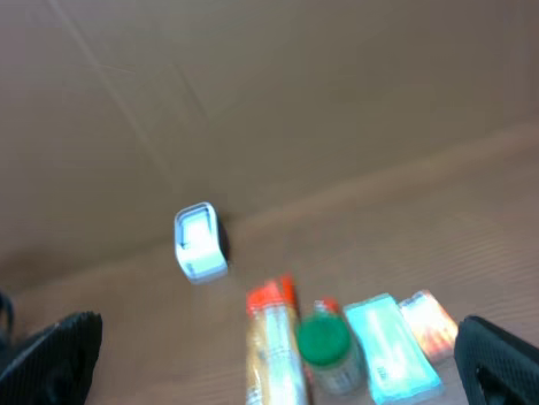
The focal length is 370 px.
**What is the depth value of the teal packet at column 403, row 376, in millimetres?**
433 mm

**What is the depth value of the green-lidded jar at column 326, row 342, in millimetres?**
433 mm

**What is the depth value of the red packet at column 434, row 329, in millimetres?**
454 mm

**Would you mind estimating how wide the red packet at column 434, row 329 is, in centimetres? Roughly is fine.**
5 cm

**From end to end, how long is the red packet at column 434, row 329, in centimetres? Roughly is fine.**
8 cm

